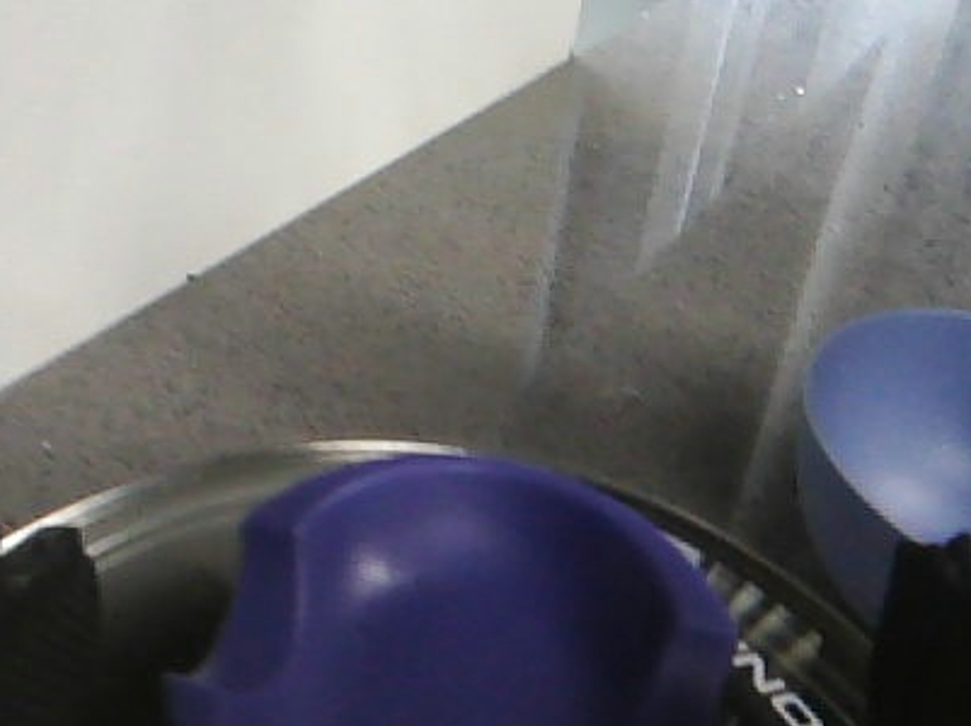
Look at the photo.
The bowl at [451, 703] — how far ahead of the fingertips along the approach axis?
10 millimeters
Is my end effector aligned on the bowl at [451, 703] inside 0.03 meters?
yes
